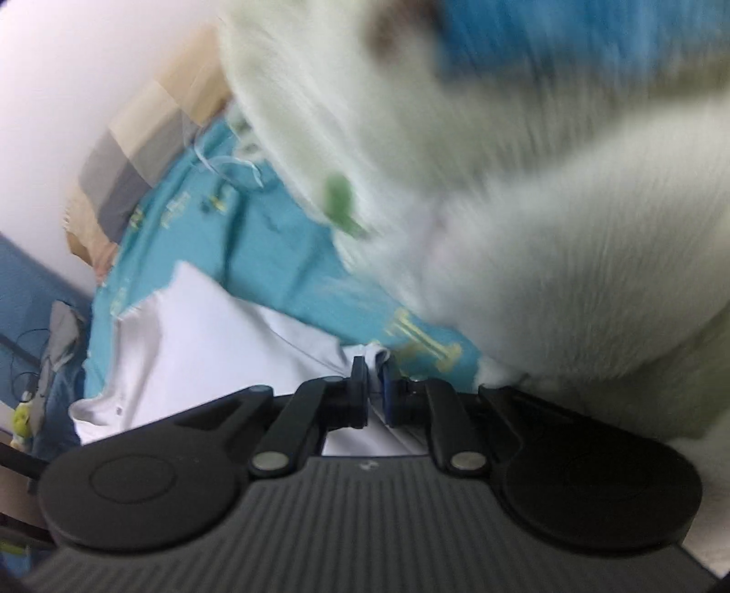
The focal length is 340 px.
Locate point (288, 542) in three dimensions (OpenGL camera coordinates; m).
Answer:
(-0.012, -0.036, -0.037)

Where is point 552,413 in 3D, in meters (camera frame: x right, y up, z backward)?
(0.045, -0.032, -0.072)

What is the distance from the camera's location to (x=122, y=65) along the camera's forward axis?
1.551 feet

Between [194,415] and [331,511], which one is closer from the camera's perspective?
[331,511]

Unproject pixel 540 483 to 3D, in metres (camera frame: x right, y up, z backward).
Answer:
(0.030, -0.035, -0.047)

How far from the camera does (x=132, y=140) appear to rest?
0.502 metres

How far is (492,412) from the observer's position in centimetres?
7.7

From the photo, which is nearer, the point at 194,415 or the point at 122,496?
the point at 122,496

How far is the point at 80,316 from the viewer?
734 millimetres

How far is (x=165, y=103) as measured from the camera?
0.513 metres

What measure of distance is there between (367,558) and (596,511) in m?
0.037

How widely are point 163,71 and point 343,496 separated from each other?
80.7 centimetres

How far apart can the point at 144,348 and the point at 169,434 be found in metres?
0.245

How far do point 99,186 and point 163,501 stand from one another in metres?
0.740

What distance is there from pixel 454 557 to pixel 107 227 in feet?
2.367

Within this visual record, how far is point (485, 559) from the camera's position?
0.109 ft

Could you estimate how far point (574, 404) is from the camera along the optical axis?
7.8cm

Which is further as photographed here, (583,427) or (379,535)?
(583,427)

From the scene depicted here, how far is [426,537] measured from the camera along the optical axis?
38mm

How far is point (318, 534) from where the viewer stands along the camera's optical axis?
0.127ft

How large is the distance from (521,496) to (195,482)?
0.056 metres
